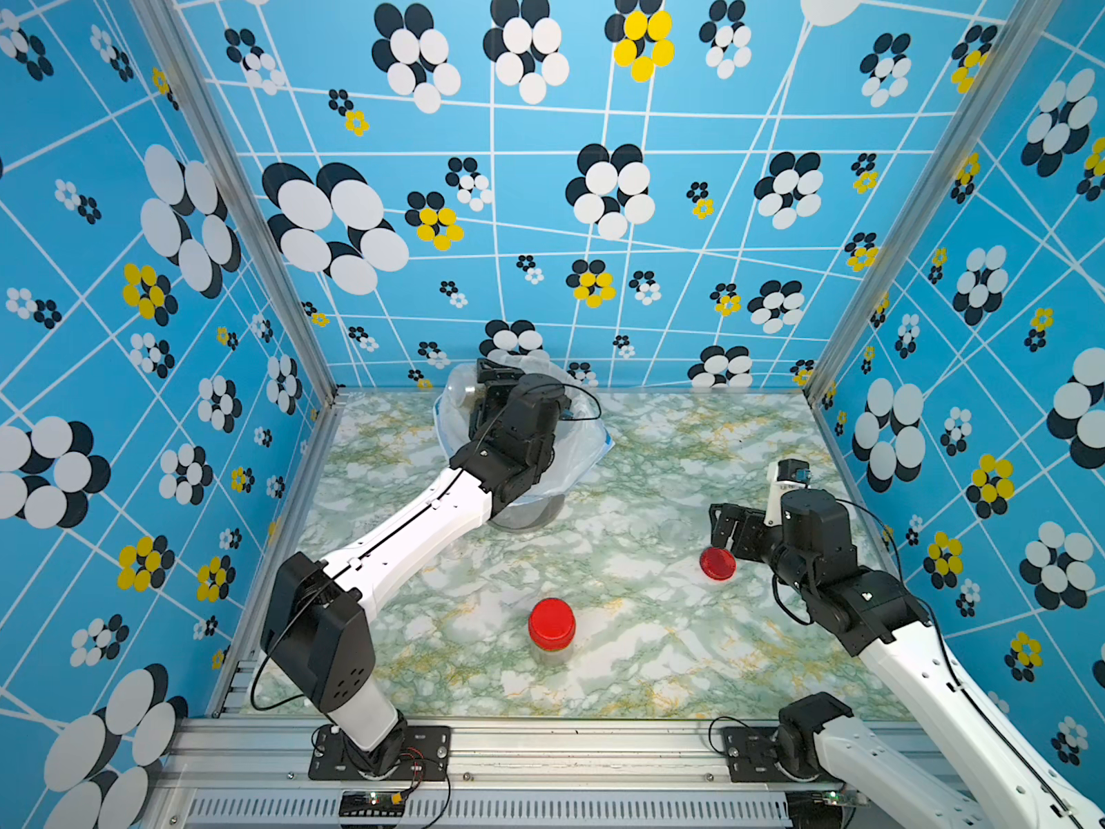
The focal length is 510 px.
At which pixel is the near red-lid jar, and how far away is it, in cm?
(552, 623), 75.3 cm
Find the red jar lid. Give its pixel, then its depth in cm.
(719, 564), 92.9 cm
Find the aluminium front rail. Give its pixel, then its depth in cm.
(498, 776), 74.1 cm
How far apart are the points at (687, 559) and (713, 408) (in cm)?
40.3
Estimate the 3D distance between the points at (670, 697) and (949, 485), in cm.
58.5
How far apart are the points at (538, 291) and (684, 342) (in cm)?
35.9
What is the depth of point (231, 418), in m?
0.901
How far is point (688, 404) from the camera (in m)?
1.214
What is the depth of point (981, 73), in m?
0.756
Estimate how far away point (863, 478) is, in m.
1.081
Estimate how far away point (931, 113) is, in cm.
80.4
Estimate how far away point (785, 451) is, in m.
1.114
